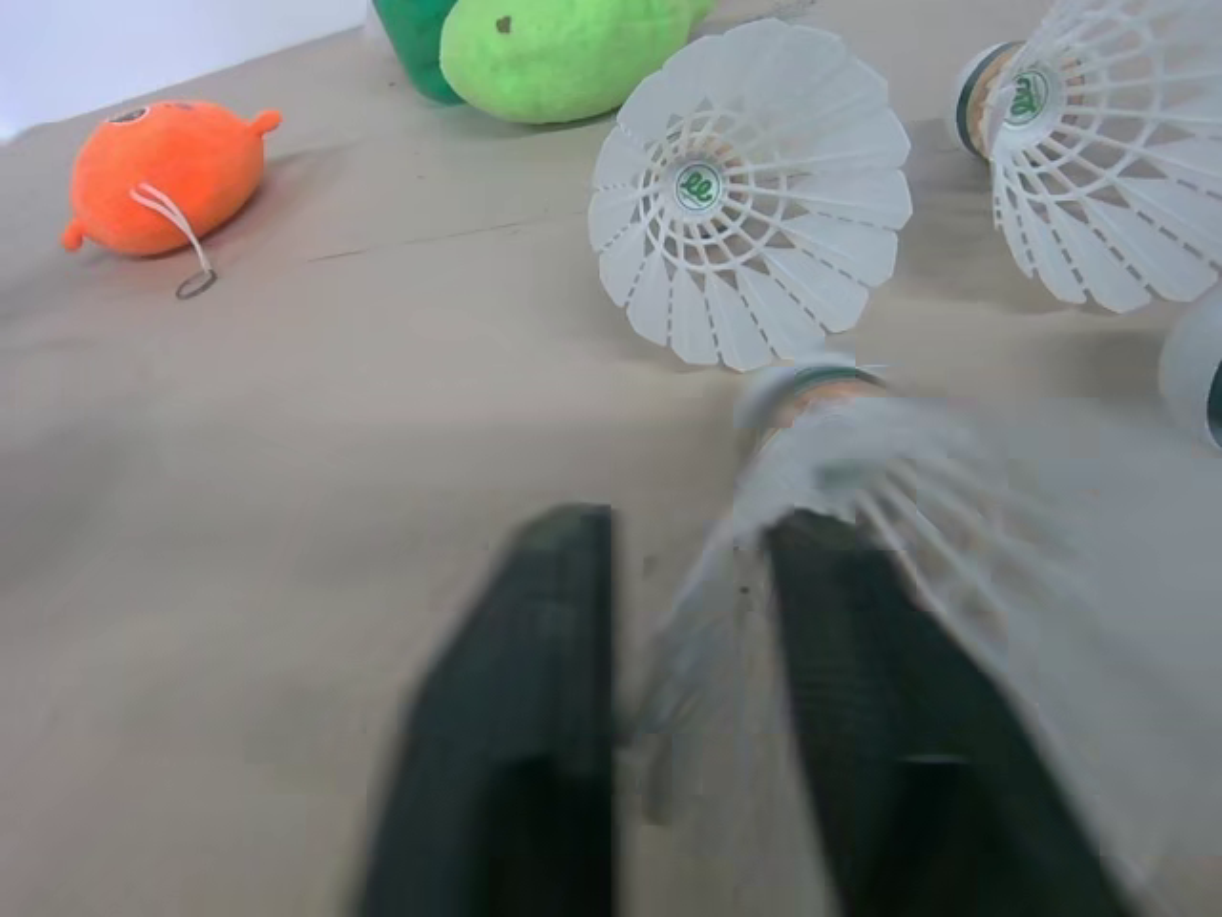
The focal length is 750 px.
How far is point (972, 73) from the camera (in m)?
0.188
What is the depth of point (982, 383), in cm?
14.2
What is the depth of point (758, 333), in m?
0.175
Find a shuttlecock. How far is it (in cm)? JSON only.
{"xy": [749, 209], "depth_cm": 17.1}
